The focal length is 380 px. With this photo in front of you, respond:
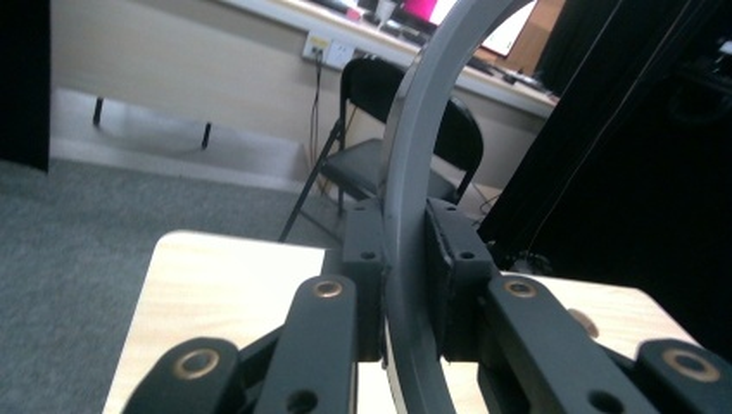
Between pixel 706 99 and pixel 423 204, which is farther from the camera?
pixel 706 99

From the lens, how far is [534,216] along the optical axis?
5.238 ft

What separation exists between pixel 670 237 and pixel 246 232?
4.863 feet

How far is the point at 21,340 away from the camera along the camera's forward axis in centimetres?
82.5

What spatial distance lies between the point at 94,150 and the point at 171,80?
432mm

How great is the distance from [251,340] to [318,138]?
1.240 meters

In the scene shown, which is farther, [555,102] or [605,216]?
[555,102]

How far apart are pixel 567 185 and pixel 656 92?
435mm

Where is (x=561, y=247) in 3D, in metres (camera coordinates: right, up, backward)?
(0.875, -0.186, -1.655)

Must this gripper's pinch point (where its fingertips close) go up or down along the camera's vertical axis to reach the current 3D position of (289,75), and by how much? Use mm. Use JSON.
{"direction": "up", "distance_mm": 474}

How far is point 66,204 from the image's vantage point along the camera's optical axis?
1145 mm

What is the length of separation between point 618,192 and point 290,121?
131.1 cm

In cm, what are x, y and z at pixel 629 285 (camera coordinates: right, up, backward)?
(98.3, -29.7, -137.9)

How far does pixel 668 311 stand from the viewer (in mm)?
1252

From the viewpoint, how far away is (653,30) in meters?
1.216

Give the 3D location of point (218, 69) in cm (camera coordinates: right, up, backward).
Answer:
(-50.2, 46.6, -127.1)

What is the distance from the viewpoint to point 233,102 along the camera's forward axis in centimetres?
135.2

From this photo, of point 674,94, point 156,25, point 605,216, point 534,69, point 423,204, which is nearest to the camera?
point 423,204

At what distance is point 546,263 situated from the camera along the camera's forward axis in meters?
1.716

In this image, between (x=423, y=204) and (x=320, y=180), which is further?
(x=320, y=180)

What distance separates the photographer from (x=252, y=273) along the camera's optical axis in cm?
37.8

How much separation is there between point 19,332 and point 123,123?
3.310 feet

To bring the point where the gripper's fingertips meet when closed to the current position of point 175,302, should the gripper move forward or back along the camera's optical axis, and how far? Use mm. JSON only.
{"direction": "forward", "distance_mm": 209}

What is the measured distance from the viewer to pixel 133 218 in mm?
1199

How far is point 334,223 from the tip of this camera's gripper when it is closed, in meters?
1.479

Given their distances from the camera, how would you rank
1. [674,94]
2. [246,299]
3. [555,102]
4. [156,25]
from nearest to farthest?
[246,299]
[156,25]
[674,94]
[555,102]

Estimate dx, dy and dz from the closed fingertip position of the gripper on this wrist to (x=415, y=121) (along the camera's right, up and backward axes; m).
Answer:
(0.001, 0.027, 0.022)
